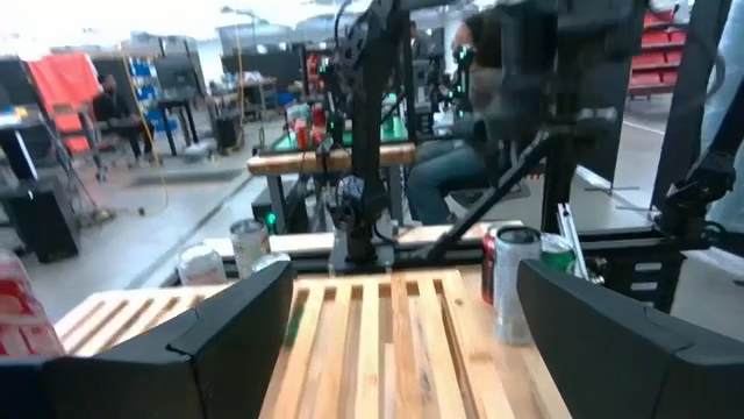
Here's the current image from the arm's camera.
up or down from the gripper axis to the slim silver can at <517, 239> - Down
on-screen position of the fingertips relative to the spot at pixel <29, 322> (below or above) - Above
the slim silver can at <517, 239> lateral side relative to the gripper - Right
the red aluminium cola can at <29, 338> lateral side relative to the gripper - Left
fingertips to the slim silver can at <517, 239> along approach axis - 34.8 centimeters
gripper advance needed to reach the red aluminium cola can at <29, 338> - 10.5 centimeters
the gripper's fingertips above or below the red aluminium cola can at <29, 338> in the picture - Above
